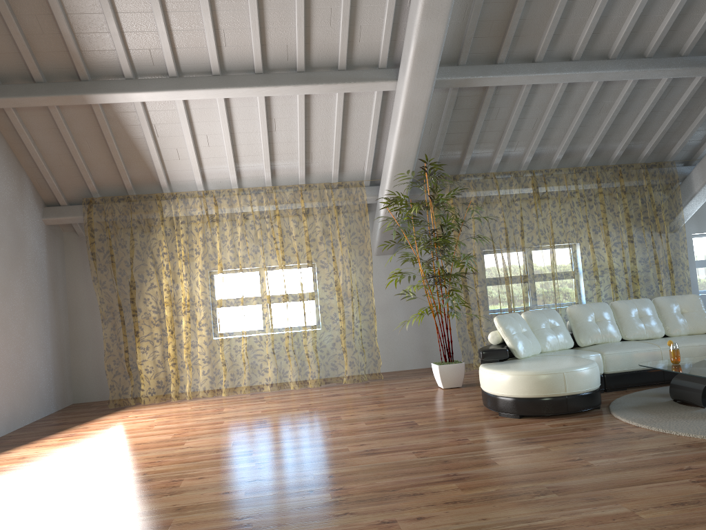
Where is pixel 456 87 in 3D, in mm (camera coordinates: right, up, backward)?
(1095, 1886, -6496)

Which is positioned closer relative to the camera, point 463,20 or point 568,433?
point 568,433

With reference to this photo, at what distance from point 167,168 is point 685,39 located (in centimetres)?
606

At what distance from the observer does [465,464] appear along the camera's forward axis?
3636 mm

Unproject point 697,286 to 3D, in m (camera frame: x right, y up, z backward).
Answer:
(5.21, -0.33, -9.25)

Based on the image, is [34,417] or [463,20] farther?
[34,417]

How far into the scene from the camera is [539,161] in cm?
824

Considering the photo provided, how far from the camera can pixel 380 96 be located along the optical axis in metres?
6.75

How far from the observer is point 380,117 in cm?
712

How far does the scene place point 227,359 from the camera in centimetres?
1500

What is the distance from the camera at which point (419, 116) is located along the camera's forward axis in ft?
20.9

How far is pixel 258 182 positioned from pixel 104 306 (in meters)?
10.3

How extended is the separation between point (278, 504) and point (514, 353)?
296 centimetres

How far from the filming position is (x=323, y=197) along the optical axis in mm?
14464

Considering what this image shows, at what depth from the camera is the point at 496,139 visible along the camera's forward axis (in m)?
7.73

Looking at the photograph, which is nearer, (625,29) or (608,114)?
(625,29)

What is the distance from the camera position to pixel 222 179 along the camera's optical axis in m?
7.71

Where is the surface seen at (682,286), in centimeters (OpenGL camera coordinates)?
(708, -47, -1312)

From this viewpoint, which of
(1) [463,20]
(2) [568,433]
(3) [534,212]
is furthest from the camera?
(3) [534,212]

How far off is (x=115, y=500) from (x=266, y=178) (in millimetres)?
4854

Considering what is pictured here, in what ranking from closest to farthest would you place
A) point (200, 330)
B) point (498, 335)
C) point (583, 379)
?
point (583, 379) < point (498, 335) < point (200, 330)

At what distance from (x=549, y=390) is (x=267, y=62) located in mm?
4137

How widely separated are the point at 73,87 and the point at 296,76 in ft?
7.14
